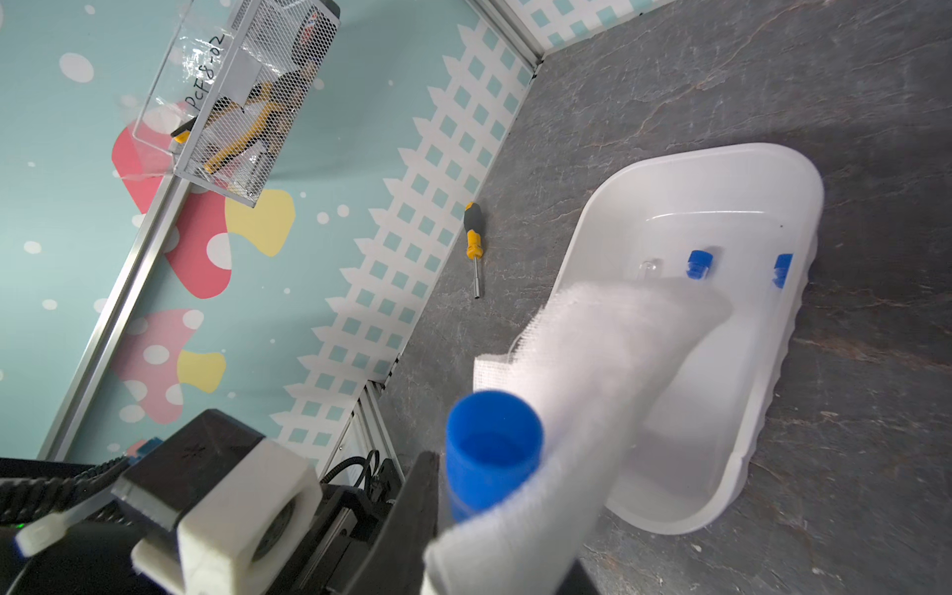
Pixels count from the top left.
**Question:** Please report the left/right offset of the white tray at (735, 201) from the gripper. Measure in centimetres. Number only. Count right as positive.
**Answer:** 21.0

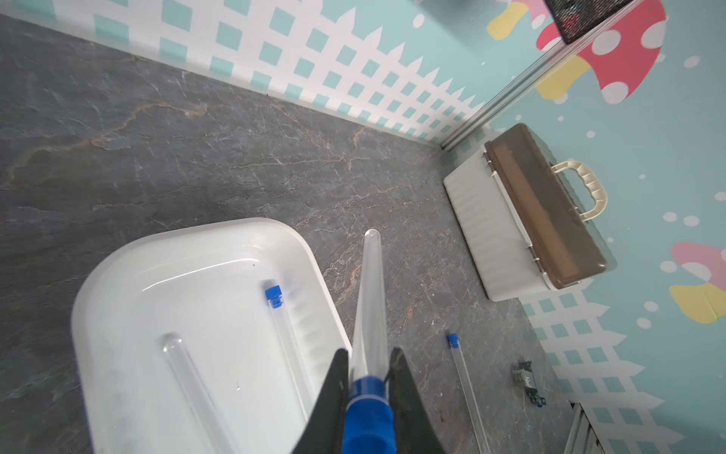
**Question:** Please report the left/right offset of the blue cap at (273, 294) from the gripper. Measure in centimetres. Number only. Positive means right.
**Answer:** -9.9

